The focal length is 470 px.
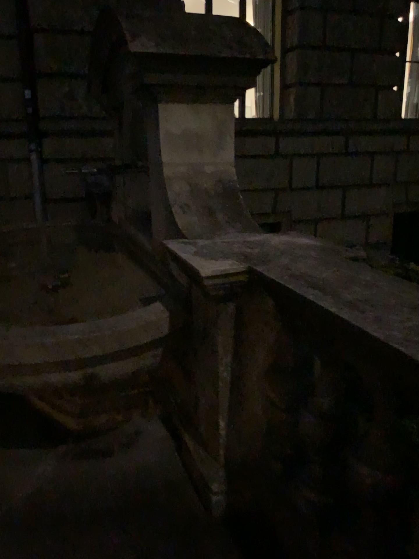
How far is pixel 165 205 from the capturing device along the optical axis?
2471mm

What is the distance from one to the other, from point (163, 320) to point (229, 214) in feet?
2.32

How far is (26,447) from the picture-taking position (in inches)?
92.8

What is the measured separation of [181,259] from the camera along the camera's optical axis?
179cm

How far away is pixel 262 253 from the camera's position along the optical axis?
5.60ft

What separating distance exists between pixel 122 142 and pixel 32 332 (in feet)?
7.14

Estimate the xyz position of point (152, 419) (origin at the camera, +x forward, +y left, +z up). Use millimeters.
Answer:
(2535, 304, -793)

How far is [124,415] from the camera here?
2547 millimetres

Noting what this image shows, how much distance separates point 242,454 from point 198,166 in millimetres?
1396

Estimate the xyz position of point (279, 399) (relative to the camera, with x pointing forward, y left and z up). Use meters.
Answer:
(1.81, -0.27, -0.49)

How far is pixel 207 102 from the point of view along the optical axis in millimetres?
2361

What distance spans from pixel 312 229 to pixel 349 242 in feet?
0.88

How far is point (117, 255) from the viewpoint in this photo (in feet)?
13.2

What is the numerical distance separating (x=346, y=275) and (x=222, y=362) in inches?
24.2

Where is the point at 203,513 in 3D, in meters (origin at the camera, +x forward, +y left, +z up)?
(1.92, 0.02, -0.99)

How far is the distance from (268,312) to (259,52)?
1.38 m

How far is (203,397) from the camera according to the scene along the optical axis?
1910 mm

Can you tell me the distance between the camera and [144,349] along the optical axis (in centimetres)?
187
